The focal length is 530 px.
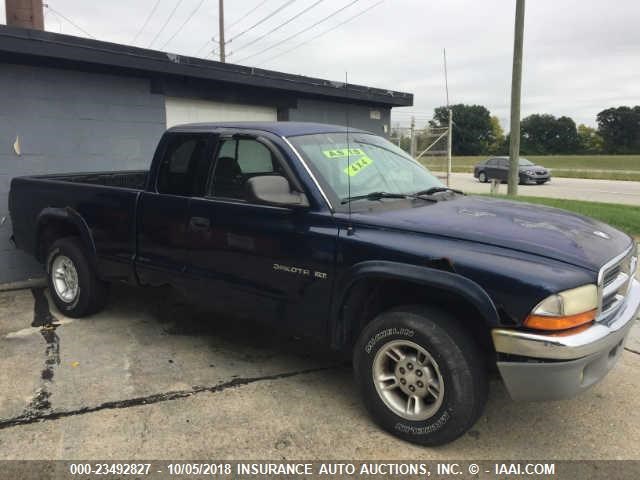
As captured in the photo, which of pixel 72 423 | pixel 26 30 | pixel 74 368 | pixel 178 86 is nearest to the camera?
pixel 72 423

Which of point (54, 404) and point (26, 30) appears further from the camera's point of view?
point (26, 30)

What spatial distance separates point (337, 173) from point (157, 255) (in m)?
1.71

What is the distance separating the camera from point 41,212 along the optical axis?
5242mm

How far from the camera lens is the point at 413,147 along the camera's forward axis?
1703cm

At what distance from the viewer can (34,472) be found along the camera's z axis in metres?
2.79

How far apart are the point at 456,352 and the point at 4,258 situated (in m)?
5.87

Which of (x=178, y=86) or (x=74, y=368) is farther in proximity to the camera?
(x=178, y=86)

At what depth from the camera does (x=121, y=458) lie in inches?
115

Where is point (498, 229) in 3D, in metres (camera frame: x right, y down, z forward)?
(1.03, -0.06, 3.02)

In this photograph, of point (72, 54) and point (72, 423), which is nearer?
point (72, 423)

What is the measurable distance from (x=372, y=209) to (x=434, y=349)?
3.35ft

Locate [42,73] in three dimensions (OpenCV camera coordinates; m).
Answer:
(-3.39, -2.03, 6.41)

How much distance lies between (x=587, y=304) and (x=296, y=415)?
1861 millimetres

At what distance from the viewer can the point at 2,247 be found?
21.1 ft

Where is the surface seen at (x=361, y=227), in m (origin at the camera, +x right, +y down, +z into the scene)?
(0.25, -0.08, 3.21)

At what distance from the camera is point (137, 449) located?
2.99m

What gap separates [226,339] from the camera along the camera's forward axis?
470cm

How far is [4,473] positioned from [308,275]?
1.98 m

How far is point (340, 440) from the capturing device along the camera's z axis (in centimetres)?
311

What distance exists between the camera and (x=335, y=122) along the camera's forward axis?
33.4ft

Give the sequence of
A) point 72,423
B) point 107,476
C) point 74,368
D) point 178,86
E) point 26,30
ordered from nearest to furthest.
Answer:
point 107,476, point 72,423, point 74,368, point 26,30, point 178,86

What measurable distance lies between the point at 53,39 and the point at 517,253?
5.82 metres
